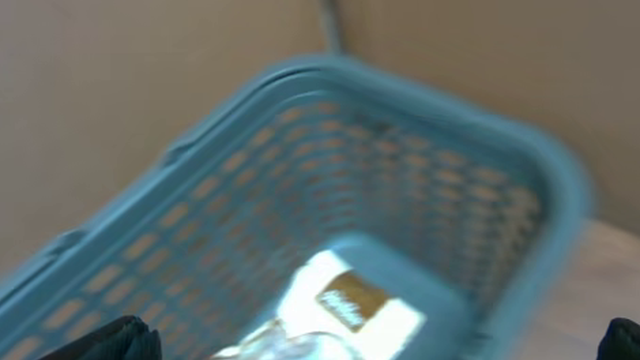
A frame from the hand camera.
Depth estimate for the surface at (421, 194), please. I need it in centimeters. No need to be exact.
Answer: 43 centimeters
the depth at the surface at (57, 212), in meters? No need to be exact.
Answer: 0.54 meters
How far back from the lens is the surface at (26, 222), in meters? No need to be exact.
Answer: 0.52 meters
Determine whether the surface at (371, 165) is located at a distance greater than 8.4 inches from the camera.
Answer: yep
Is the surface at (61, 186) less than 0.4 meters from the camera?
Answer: nope
